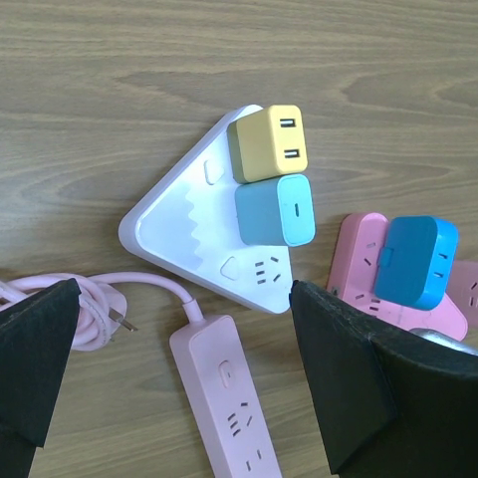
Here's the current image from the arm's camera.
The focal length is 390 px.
Using screen coordinates where y increases downward, is the dy needed to move a cursor from the long pink power strip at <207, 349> to the yellow charger at <267, 143> positive or negative?
Negative
Which side of the gripper, left or right, faces away from the yellow charger at <267, 143> in the camera image?
Left
